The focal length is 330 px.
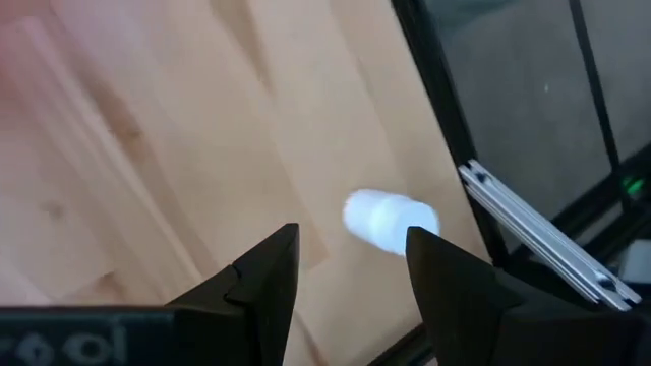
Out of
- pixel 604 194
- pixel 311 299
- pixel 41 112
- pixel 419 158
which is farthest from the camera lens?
pixel 604 194

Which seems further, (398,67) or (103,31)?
(398,67)

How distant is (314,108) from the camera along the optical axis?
269 millimetres

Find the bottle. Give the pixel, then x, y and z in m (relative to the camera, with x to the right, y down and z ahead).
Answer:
(392, 221), at (0.042, 0.023, 0.215)

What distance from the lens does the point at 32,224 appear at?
0.630 ft

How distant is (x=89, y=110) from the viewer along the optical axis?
197mm

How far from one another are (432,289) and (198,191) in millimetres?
179

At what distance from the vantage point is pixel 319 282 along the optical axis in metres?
0.285

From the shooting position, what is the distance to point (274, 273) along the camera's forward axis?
74 mm

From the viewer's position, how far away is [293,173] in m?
0.267

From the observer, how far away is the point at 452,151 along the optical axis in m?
0.315

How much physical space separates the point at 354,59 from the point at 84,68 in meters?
0.190

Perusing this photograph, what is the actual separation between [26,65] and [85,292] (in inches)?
5.42

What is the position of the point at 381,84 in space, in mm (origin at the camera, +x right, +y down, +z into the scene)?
(47, -89, 289)

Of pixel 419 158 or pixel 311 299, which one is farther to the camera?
pixel 419 158

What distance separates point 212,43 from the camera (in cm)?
21.6

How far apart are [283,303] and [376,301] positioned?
244mm

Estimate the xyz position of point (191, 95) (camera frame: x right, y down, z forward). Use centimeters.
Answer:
(-8.9, -6.0, 21.5)
